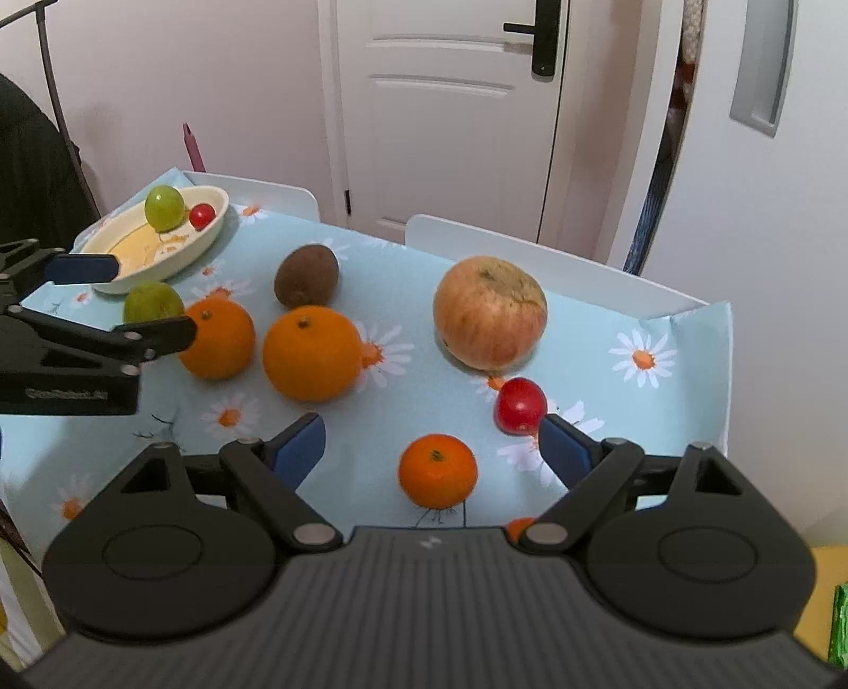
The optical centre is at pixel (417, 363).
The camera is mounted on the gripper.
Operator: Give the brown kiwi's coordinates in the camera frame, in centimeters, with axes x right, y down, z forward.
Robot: (-8.9, -3.6, 27.9)
